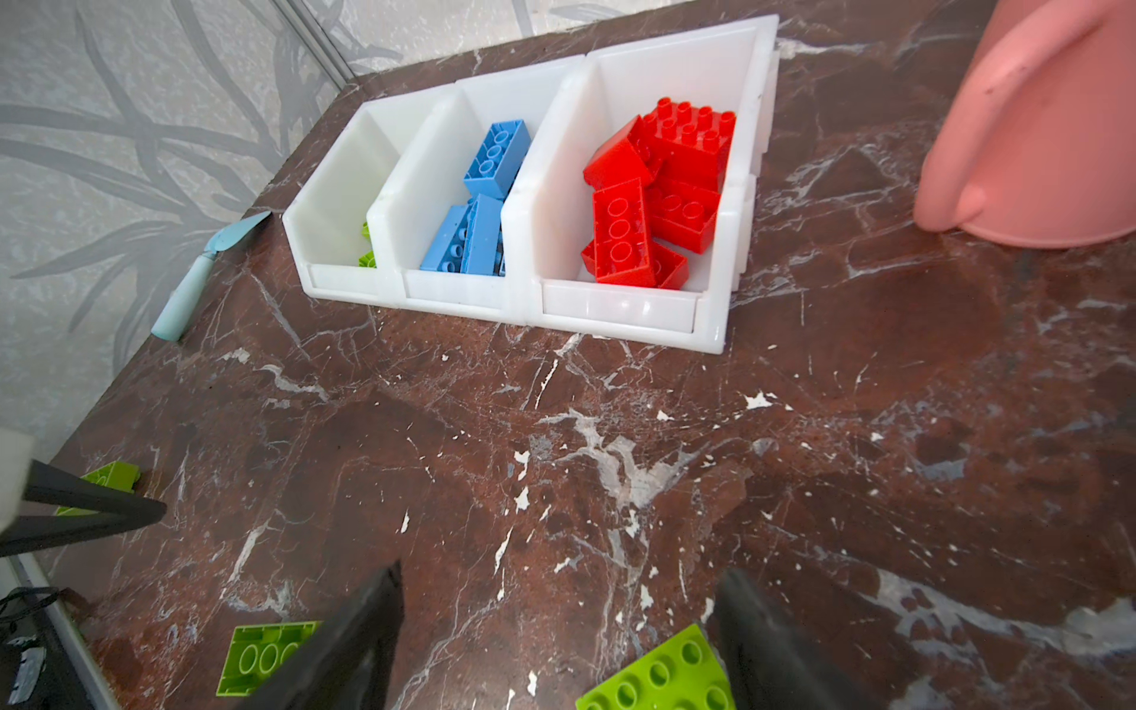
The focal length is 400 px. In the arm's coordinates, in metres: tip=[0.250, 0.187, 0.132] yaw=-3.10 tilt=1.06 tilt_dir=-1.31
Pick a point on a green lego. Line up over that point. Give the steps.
Green lego: pixel (676, 676)
Where the gripper would land: (643, 604)
Error right in the image ≈ 0.013 m
Error up in the image ≈ -0.025 m
Image right, in the arm's axes = (cos(yaw), sin(yaw)) = (cos(-3.10), sin(-3.10)) = (-0.999, -0.042)
Image up, in the arm's axes = (-sin(yaw), cos(yaw)) = (0.042, -0.999)
Move = error right × image right + error up × image up = 0.013 × (-0.999, -0.042) + (-0.025) × (0.042, -0.999) = (-0.014, 0.024) m
New position = tip + move = (0.250, 0.187) + (-0.014, 0.024) = (0.236, 0.211) m
Distance to move = √((-0.014)² + 0.024²) = 0.028 m
Lined up already (within 0.02 m)? 0.028 ≥ 0.02, so no
